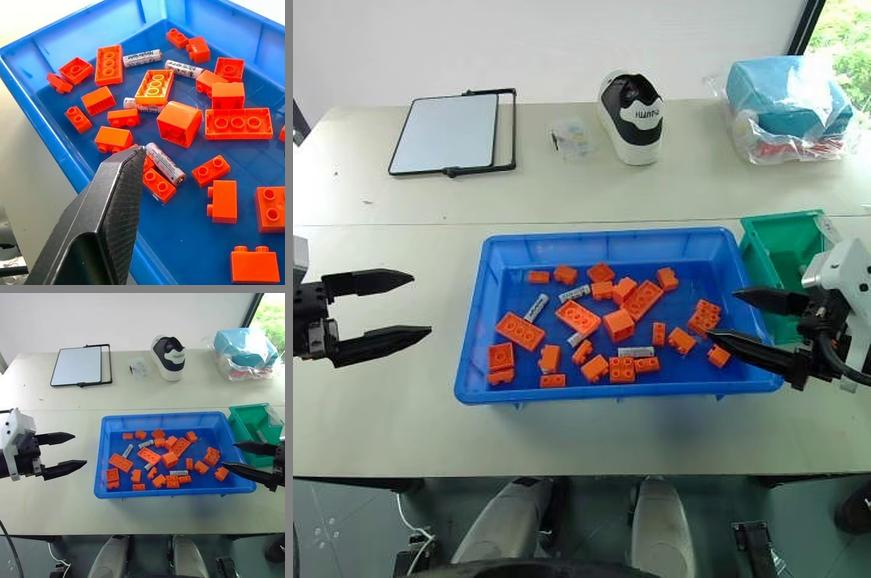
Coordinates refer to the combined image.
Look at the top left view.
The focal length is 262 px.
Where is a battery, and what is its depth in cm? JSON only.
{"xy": [165, 165], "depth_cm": 20.7}
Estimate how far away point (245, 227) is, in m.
0.18
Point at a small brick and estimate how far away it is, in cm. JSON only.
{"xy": [159, 183], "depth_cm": 19.9}
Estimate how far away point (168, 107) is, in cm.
22.3
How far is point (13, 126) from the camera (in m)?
0.27
